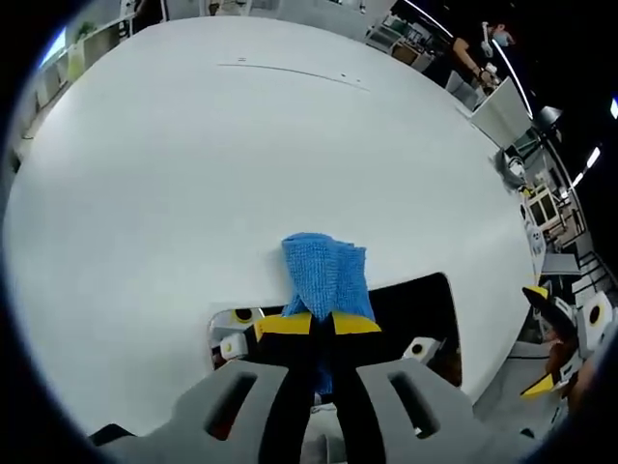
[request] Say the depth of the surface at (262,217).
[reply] 15.9 centimetres
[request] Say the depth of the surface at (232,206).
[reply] 15.4 centimetres
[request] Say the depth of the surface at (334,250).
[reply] 13.2 centimetres
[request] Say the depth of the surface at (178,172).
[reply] 14.8 centimetres
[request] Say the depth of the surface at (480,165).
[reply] 44.3 centimetres
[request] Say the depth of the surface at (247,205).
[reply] 15.9 centimetres
